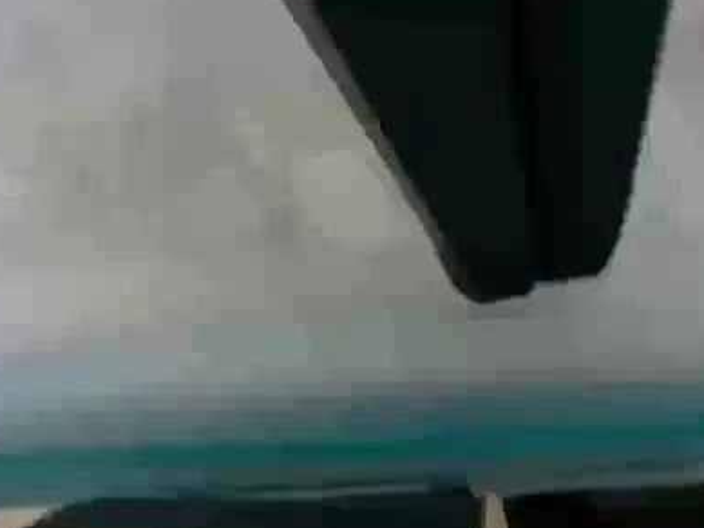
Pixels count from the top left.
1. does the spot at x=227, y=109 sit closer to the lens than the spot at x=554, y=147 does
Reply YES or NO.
NO
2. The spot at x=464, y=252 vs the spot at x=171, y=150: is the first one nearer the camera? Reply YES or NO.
YES
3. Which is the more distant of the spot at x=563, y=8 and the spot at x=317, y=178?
The spot at x=317, y=178
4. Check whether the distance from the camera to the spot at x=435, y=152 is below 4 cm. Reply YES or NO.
NO
